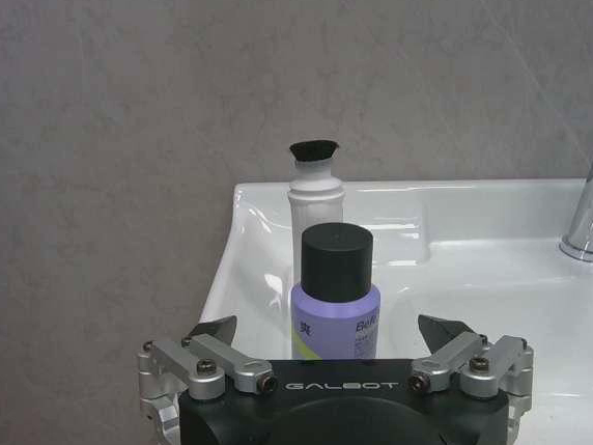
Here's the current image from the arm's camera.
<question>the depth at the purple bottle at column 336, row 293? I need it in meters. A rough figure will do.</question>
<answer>0.19</answer>
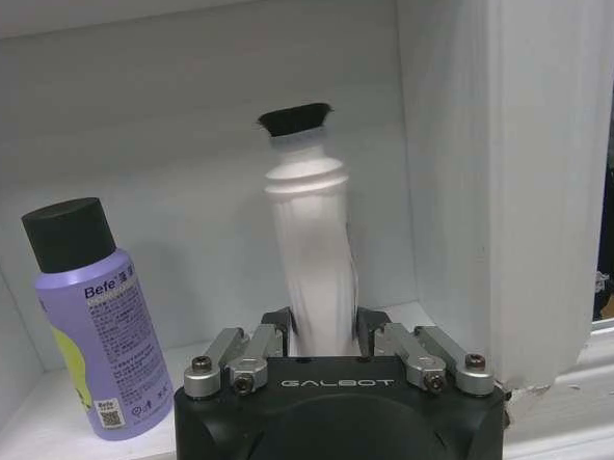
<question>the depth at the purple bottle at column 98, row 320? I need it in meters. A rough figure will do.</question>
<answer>0.19</answer>
